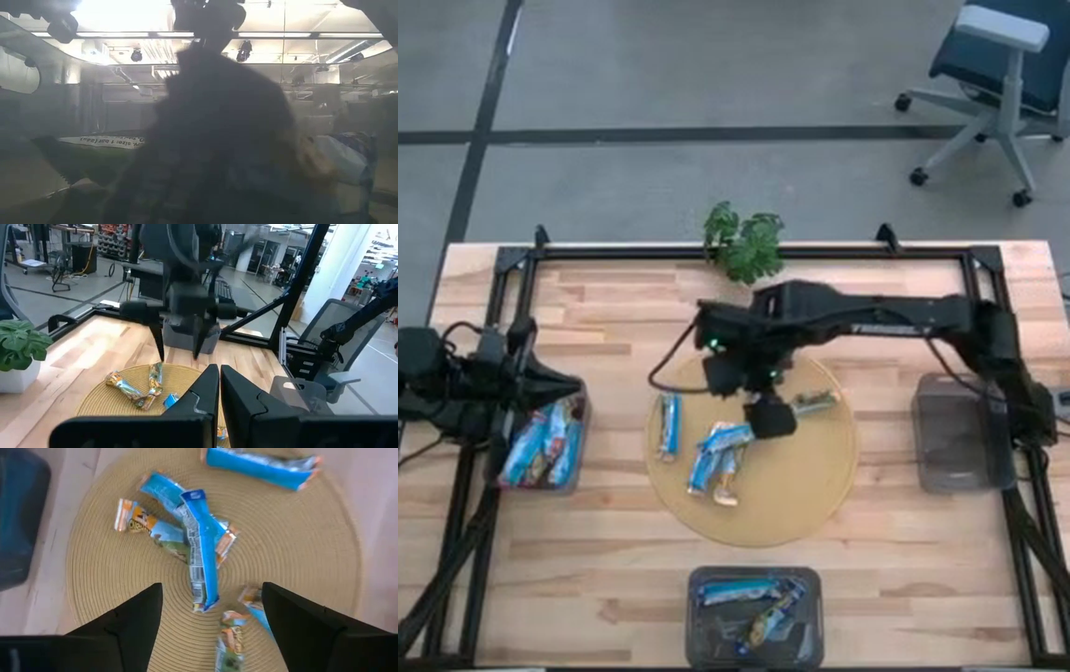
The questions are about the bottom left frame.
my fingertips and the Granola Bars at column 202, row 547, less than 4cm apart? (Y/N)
N

